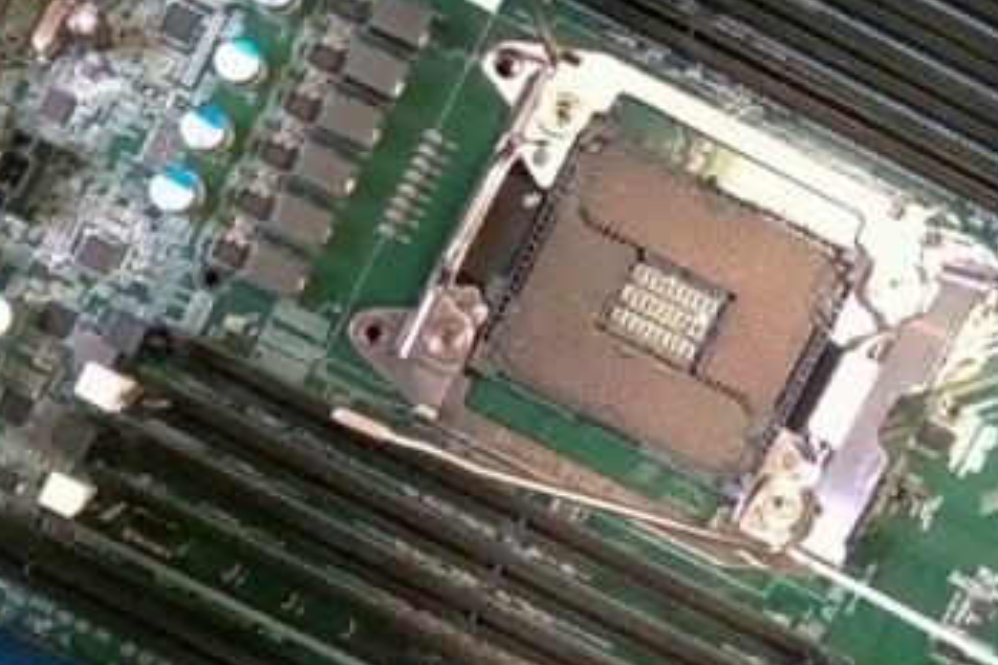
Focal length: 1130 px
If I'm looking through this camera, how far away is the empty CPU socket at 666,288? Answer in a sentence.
The empty CPU socket at 666,288 appears at a camera distance of 21.3 centimetres.
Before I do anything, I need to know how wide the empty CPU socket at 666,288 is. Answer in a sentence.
A grasp on the empty CPU socket at 666,288 requires a jaw opening of about 5.6 centimetres.
